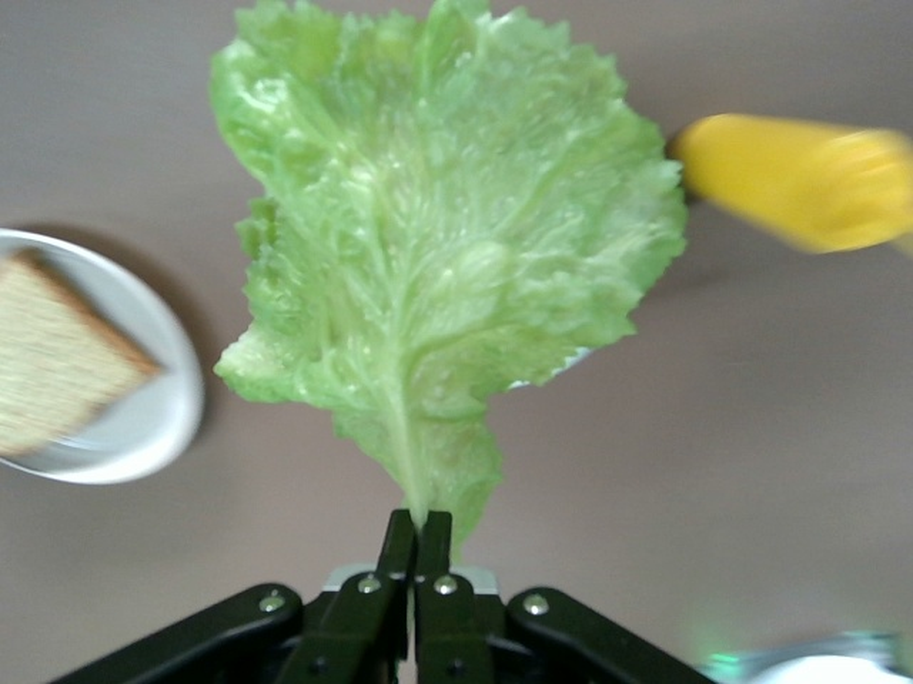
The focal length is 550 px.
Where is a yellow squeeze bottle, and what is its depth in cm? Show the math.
Pixel: (798, 178)
Edge pixels: (786, 241), (799, 122)
Apparent size = √((799 − 786)² + (241 − 122)²) = 120 px
Physical size ≈ 5.4 cm
Distance = focal length × physical size ÷ apparent size = 550 × 5.4 ÷ 120 = 24.8 cm
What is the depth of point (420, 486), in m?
0.154
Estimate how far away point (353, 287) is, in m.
0.140
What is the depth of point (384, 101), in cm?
12.9
